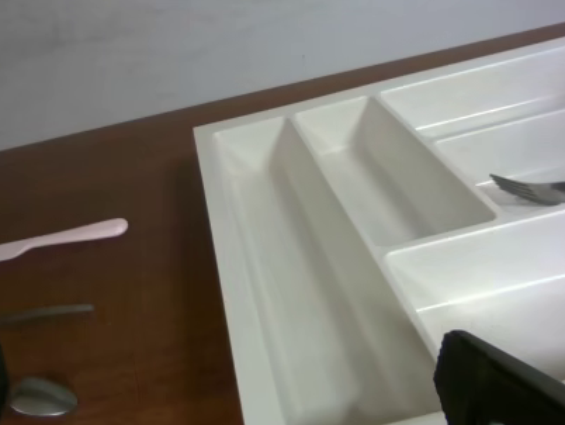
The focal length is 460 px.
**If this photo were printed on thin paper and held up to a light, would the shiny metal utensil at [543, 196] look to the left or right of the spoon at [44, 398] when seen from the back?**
Left.

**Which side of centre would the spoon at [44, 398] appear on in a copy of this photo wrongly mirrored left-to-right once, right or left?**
Right.

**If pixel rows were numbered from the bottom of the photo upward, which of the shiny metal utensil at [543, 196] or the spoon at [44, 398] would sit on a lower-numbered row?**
The spoon.

